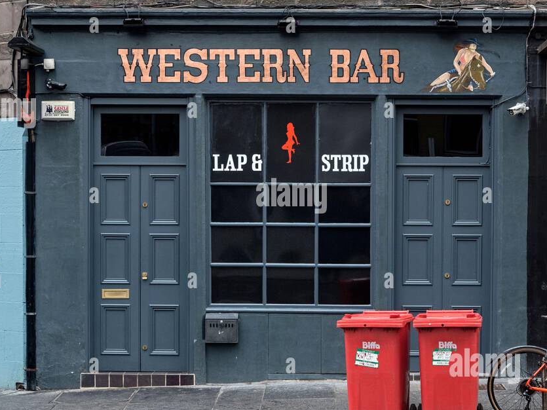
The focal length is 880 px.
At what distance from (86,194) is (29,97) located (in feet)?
4.52

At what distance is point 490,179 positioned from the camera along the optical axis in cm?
1105

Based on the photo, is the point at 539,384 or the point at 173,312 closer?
the point at 539,384

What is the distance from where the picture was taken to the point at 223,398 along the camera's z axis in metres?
10.2

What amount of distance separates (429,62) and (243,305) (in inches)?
151

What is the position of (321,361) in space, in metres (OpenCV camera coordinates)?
(0.61, 1.97, 10.99)

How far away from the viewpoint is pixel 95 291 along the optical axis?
11221mm

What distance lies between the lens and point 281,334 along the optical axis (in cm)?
1104

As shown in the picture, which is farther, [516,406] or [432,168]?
[432,168]

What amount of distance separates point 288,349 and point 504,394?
3.15 meters

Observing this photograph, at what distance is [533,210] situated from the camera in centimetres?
1091

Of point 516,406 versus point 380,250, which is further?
point 380,250

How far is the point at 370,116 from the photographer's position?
1109 cm

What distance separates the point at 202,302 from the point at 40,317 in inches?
80.2

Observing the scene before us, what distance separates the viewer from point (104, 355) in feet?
36.7

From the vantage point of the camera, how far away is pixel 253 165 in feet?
36.7

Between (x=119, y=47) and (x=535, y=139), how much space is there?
209 inches

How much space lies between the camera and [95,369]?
11150 mm

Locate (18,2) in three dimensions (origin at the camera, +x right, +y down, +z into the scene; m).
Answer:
(-3.19, -2.53, 11.16)

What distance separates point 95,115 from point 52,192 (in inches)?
44.0

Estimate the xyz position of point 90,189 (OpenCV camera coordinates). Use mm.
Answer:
(-2318, -193, 11183)
